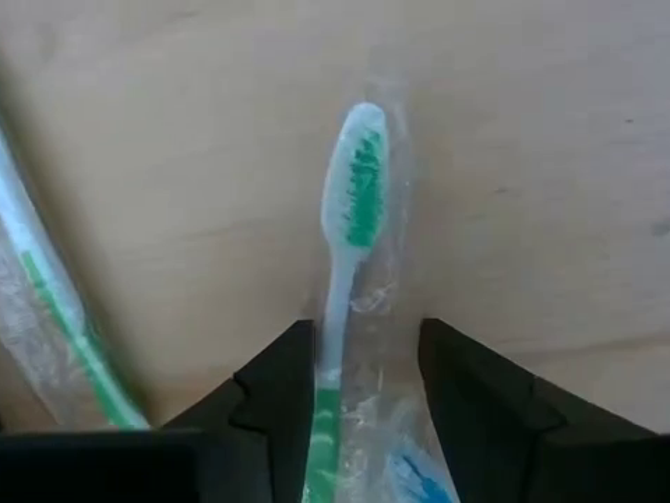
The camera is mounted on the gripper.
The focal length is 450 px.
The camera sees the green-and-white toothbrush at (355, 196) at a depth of 9.5 centimeters.
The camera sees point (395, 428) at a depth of 10.5 centimeters.
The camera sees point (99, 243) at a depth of 11.0 centimeters.
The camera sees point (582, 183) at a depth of 8.9 centimeters.
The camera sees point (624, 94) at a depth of 8.4 centimeters.
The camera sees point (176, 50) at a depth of 9.6 centimeters.
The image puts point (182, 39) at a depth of 9.5 centimeters.
